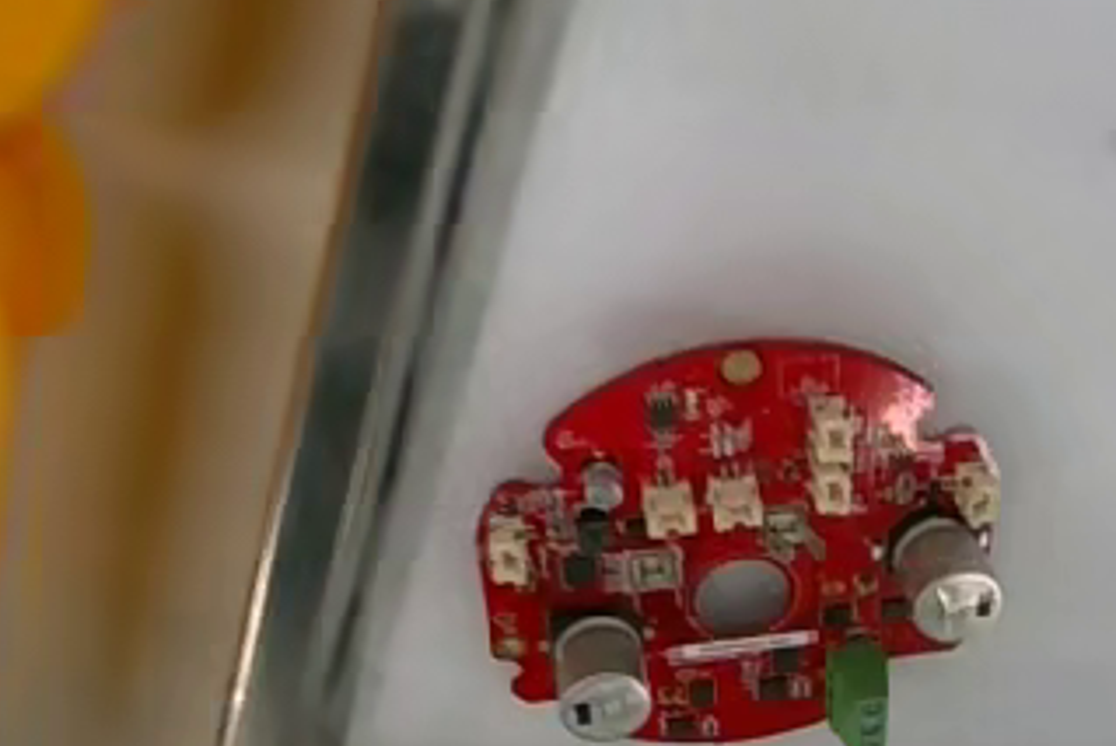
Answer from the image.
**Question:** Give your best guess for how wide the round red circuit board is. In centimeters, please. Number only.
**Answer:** 8.8

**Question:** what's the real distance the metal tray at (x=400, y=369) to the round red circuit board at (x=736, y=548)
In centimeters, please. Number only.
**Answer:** 6.7

